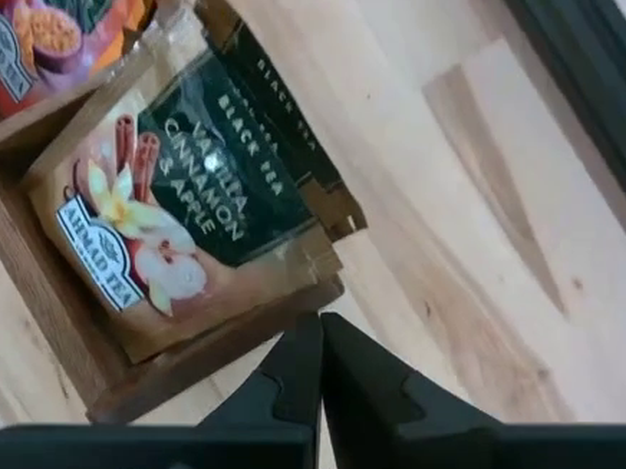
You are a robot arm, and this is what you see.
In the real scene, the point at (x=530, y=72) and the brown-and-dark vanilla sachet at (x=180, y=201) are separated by 15.1 cm, point to point.
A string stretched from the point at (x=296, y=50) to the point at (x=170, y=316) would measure 11.3 cm.
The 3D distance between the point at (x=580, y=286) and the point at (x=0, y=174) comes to 20.3 cm.
